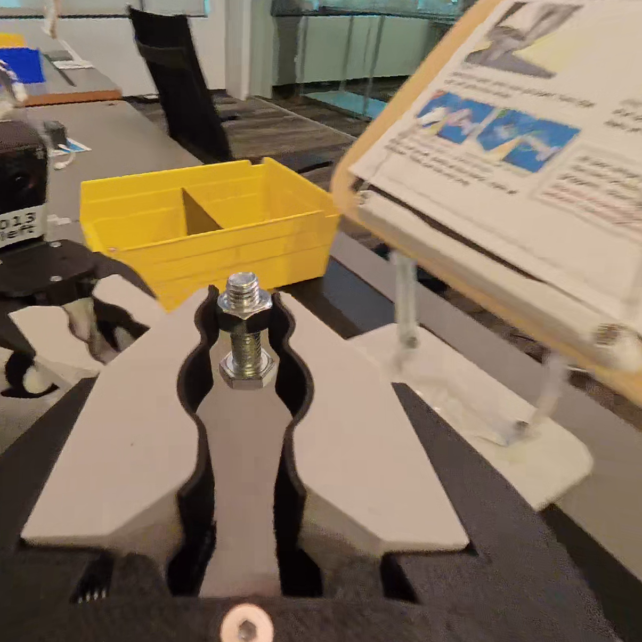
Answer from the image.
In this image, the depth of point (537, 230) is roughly 29.5 centimeters.
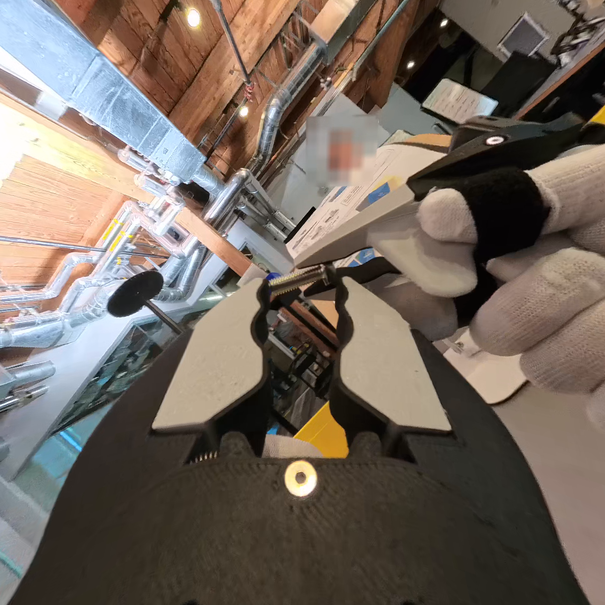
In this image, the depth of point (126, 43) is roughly 204.7 centimeters.
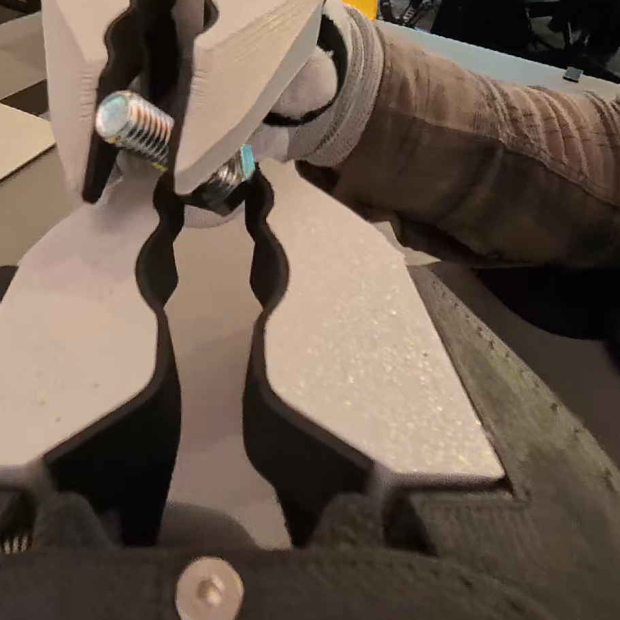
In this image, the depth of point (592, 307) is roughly 39.7 centimeters.
